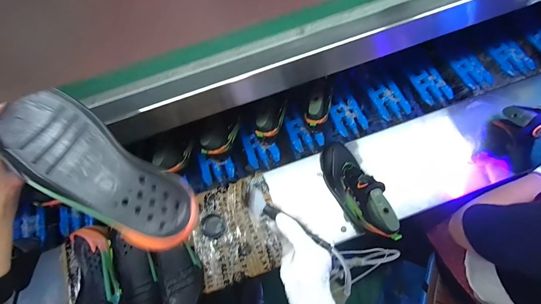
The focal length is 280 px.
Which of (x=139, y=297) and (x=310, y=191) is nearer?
(x=139, y=297)

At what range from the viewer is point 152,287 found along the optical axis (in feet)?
2.186

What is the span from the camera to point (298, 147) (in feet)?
2.650

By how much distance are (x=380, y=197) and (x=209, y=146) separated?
0.425 meters

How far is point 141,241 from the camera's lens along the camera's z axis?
0.313 meters

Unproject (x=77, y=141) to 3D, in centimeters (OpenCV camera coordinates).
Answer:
(-23.1, -1.3, 33.0)

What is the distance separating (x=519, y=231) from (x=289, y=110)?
593 millimetres

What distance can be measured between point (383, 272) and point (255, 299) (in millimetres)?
567

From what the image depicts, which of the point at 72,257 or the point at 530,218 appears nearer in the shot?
the point at 530,218

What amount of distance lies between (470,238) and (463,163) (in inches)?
35.47

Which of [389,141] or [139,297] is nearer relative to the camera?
[139,297]

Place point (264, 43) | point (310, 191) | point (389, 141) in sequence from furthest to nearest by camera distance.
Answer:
1. point (389, 141)
2. point (310, 191)
3. point (264, 43)

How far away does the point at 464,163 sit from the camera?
1.389 meters

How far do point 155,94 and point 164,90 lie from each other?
0.049 ft

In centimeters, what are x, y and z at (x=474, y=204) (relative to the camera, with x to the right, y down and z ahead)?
(48.1, 12.4, 65.8)

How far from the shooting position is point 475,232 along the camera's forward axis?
646 millimetres

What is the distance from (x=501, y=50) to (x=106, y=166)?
111.0 centimetres

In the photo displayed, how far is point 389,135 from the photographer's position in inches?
63.42

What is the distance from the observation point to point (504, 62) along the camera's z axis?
85.7 cm

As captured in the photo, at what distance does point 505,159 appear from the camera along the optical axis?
73.0cm

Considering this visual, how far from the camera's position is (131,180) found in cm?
33.6

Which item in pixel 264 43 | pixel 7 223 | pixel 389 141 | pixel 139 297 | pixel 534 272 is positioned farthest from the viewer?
pixel 389 141

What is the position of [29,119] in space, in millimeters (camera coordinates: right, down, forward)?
(-276, -37, 315)
